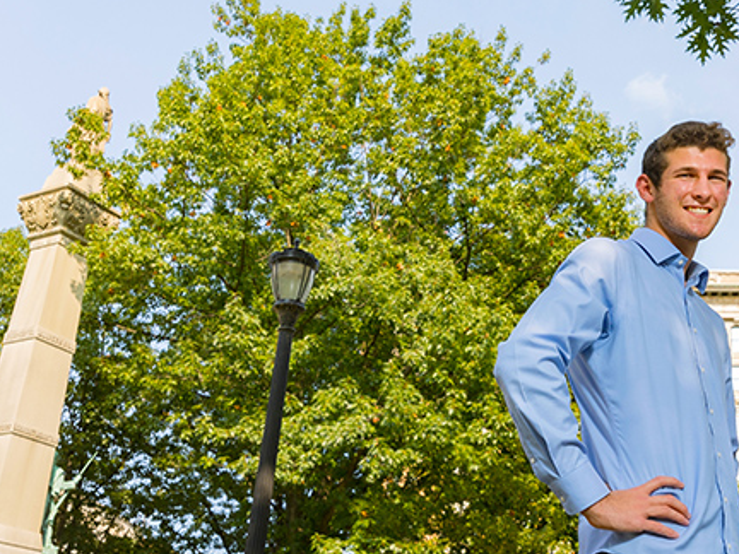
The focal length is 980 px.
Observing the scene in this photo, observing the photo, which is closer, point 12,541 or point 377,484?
point 12,541

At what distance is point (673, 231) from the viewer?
2949 mm

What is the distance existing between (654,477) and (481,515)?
18199 mm

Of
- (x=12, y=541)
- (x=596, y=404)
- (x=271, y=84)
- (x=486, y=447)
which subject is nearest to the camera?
(x=596, y=404)

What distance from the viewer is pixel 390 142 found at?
2155 centimetres

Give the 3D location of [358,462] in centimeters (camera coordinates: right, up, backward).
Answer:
(-23, -392, -2058)

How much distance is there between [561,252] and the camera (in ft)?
66.1

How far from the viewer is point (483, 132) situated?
2197 cm

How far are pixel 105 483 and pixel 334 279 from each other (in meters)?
13.9

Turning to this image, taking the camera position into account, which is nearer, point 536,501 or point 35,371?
point 35,371

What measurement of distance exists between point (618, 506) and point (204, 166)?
729 inches

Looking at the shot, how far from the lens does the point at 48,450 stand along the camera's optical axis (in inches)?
632

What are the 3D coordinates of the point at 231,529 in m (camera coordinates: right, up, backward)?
(-3.58, -6.61, -25.70)

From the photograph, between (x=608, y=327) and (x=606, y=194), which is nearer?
(x=608, y=327)

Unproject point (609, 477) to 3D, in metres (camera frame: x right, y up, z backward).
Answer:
(0.63, -0.52, -2.47)

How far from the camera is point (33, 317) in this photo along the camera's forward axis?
16.6 meters

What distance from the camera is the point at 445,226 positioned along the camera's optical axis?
21257 mm

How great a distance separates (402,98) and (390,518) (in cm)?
917

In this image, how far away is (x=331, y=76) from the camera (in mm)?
22127

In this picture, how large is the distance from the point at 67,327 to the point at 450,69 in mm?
10126

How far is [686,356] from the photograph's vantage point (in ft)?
8.82

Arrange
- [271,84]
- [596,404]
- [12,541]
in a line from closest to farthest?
[596,404]
[12,541]
[271,84]

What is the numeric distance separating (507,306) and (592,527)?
16709 millimetres
